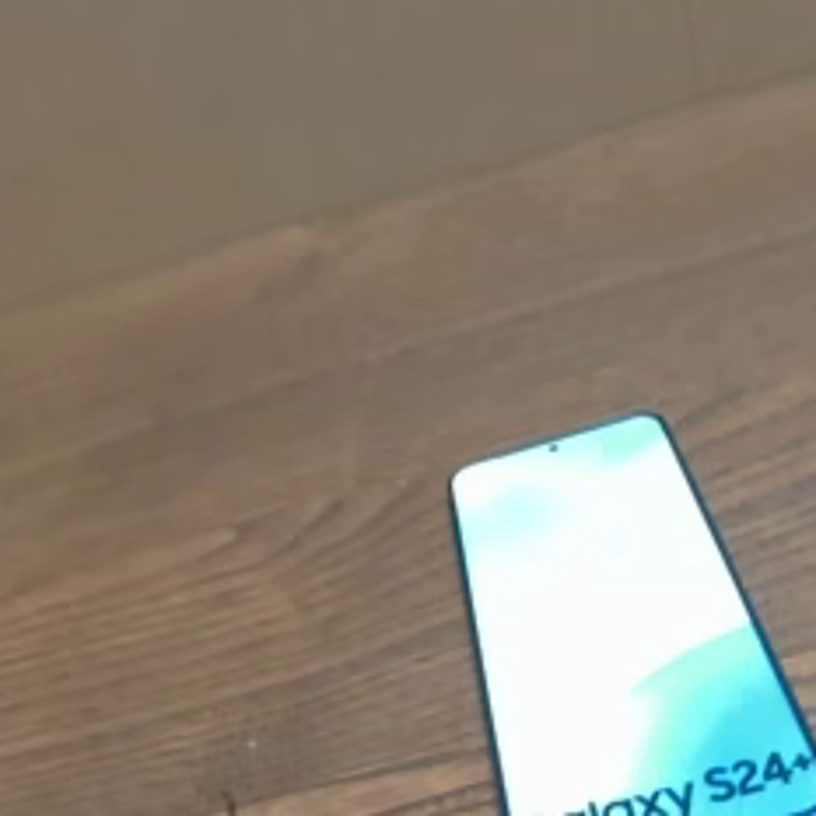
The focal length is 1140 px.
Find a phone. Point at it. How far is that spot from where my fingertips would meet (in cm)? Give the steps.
Where the fingertips would meet: pixel (398, 731), depth ~ 9.5 cm
Phone: pixel (660, 761), depth ~ 26.9 cm
Forward = object depth - fingertip depth = 26.9 - 9.5 = 17.4 cm
Right of the fingertips ~ 6.0 cm
Down from the fingertips ~ 6.9 cm
Total distance = sqrt(forward**2 + right**2 + down**2) = sqrt(17.4**2 + 6.0**2 + 6.9**2) = 19.7 cm
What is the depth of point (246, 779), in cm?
31.1
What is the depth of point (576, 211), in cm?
54.4
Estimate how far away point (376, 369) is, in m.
0.473
